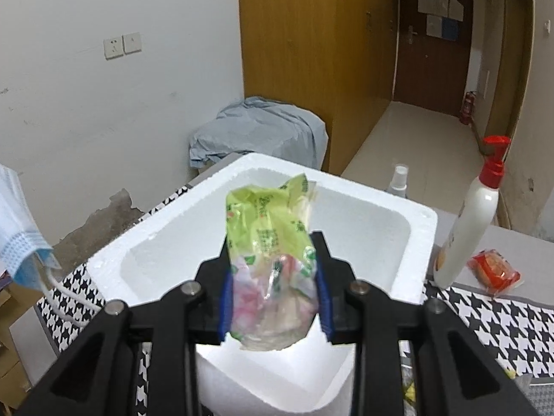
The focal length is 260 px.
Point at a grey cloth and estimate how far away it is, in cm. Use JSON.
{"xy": [289, 132], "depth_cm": 122.6}
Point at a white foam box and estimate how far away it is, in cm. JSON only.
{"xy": [385, 232], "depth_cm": 17.5}
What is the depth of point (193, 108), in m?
1.282
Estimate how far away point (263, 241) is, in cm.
10.1
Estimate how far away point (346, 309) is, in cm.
7.1
